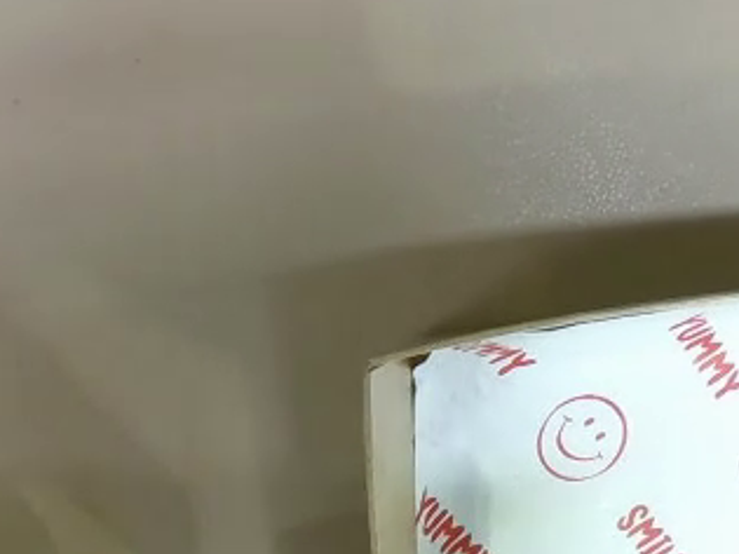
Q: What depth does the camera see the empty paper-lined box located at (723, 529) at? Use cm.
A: I'd say 16.4 centimetres.
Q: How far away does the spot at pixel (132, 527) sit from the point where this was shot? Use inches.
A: Estimated at 6.2 inches.
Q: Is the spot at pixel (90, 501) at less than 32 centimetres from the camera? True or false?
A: true
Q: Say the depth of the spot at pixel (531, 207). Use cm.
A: About 14.9 centimetres from the camera.
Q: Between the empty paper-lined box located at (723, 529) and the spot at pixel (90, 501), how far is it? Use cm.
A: 13.1 centimetres
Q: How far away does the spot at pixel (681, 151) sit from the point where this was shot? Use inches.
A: Around 5.9 inches.
